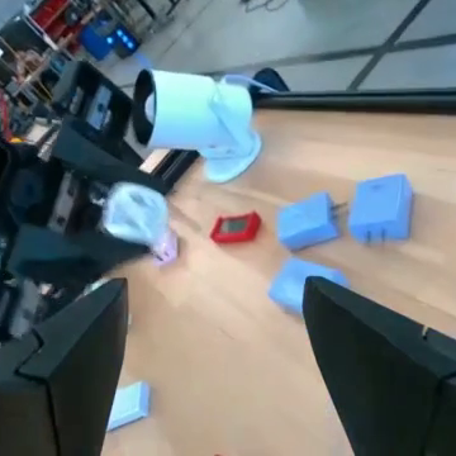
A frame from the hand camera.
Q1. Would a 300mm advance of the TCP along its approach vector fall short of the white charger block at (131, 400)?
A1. no

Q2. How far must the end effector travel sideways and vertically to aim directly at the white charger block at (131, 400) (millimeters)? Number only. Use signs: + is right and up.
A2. -66, -277

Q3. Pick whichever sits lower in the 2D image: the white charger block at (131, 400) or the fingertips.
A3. the white charger block at (131, 400)

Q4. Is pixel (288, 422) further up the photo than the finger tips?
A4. no

